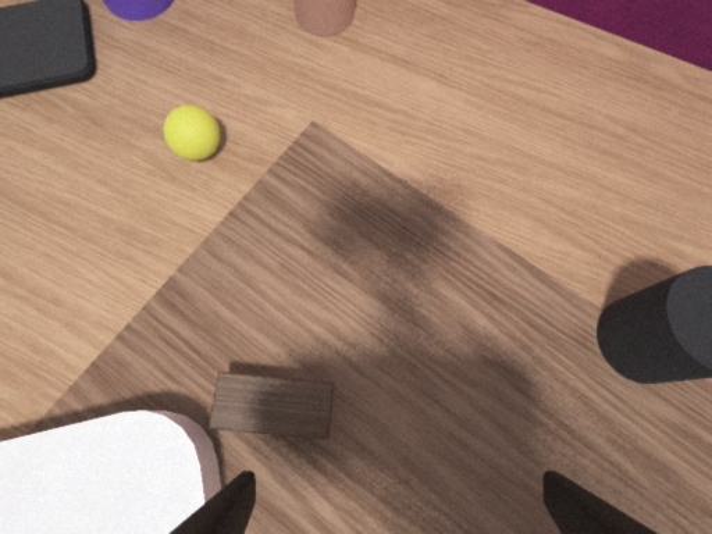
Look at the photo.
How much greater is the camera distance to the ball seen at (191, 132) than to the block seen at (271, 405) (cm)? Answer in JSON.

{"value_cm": 3.7}

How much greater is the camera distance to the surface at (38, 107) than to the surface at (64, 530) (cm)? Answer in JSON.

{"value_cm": 7.5}

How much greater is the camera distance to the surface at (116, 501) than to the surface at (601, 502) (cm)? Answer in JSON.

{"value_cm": 9.4}

